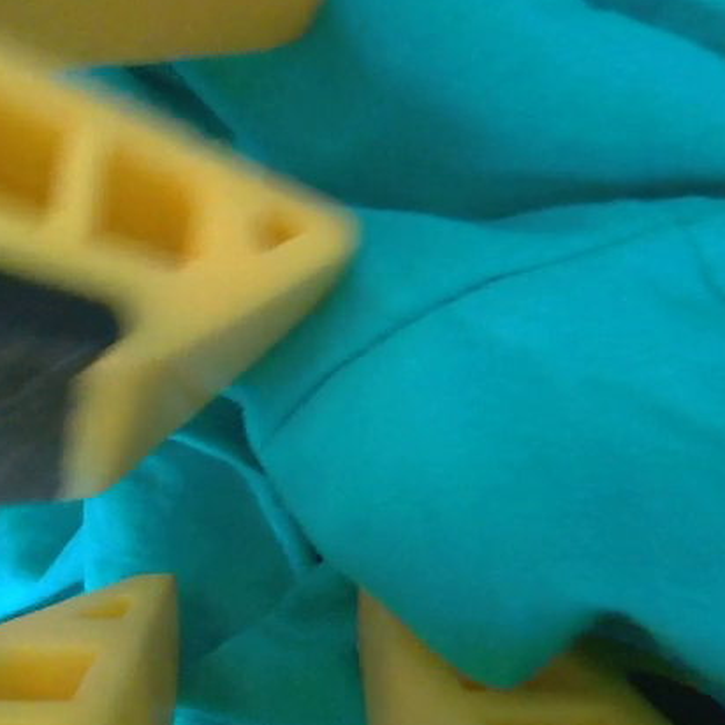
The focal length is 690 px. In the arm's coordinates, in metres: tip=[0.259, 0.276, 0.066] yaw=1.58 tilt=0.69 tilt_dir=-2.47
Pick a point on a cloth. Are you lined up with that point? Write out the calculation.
Cloth: at (539, 430)
Where the gripper would land if it went straight down: (291, 591)
Error right in the image ≈ 0.037 m
Error up in the image ≈ 0.025 m
Image right, in the arm's axes = (cos(yaw), sin(yaw)) = (cos(1.58), sin(1.58)) = (-0.009, 1.000)
Image up, in the arm's axes = (-sin(yaw), cos(yaw)) = (-1.000, -0.009)
Move = error right × image right + error up × image up = 0.037 × (-0.009, 1.000) + 0.025 × (-1.000, -0.009) = (-0.025, 0.037) m
Goal = tip + move = (0.259, 0.276) + (-0.025, 0.037) = (0.234, 0.313) m
Length of the move = √((-0.025)² + 0.037²) = 0.045 m
Lined up (within 0.02 m)? 0.045 ≥ 0.02, so no
